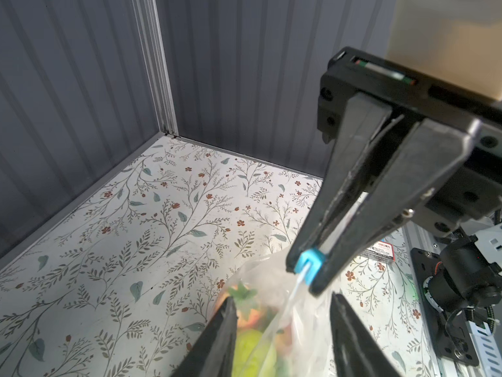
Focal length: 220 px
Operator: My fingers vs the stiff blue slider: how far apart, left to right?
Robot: 13 millimetres right.
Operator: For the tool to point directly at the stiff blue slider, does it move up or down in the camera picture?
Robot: Up.
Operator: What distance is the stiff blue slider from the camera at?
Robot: Around 89 millimetres.
